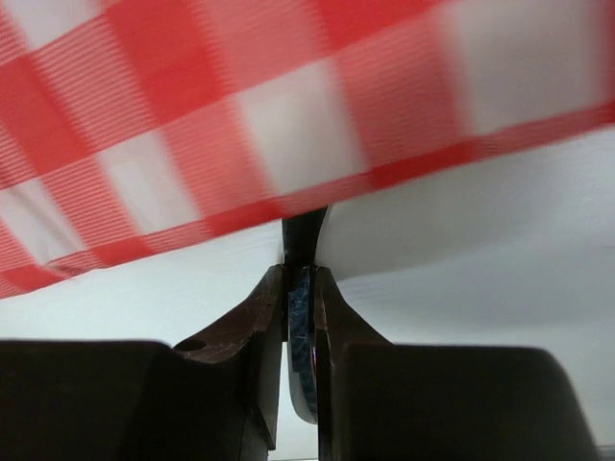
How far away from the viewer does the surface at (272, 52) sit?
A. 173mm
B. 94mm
B.
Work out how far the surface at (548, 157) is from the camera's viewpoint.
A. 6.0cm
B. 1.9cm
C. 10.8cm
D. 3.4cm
C.
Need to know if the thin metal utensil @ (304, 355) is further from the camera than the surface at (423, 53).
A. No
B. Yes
B.
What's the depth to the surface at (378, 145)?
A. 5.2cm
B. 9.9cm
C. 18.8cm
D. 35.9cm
B.
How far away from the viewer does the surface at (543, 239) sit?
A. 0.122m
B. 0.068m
A.
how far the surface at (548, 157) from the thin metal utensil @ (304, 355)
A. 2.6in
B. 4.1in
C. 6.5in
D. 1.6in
B.
